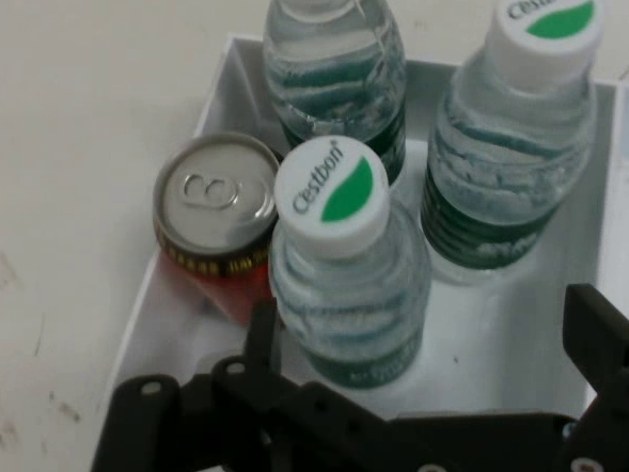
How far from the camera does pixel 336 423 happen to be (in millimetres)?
107

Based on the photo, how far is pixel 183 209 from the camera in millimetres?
259

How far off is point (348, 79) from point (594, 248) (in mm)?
129

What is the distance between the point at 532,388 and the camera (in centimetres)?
32.0

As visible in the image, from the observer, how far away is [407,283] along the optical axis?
213mm

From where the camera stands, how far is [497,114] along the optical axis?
0.215m

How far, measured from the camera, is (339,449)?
10.1cm

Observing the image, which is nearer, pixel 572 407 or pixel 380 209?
pixel 380 209

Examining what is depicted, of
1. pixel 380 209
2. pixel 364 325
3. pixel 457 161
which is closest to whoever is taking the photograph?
pixel 380 209

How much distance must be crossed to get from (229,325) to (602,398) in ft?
0.842

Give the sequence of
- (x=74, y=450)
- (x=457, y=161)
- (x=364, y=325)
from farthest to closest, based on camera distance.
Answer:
(x=74, y=450) > (x=457, y=161) > (x=364, y=325)

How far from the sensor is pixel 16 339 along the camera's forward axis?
369 mm

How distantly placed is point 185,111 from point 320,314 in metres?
0.242

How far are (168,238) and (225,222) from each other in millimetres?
24

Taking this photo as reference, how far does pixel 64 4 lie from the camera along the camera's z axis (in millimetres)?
458

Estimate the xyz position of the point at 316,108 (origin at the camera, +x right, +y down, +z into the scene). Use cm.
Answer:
(0.1, -5.2, 26.2)

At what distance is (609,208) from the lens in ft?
0.897

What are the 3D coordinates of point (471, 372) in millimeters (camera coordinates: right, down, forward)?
(79, 68, 326)

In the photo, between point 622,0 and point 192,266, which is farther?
point 622,0

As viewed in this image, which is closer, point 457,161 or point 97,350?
point 457,161

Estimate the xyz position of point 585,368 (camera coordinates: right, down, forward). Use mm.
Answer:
(71, 35, 170)

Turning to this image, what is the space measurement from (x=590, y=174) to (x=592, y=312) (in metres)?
0.166

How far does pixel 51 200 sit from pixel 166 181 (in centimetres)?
16.9
